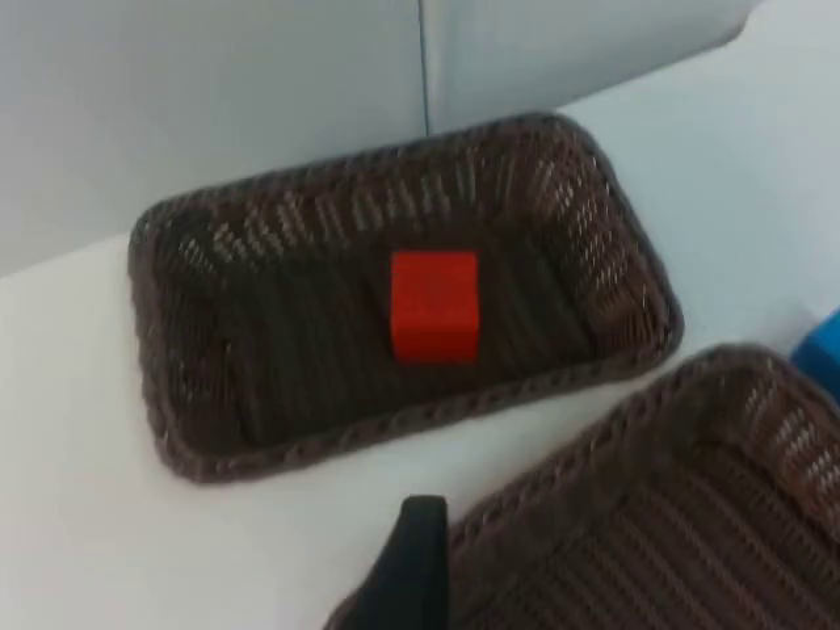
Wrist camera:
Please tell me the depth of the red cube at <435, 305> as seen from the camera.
45.2 centimetres
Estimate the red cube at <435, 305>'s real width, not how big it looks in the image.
5.0 centimetres
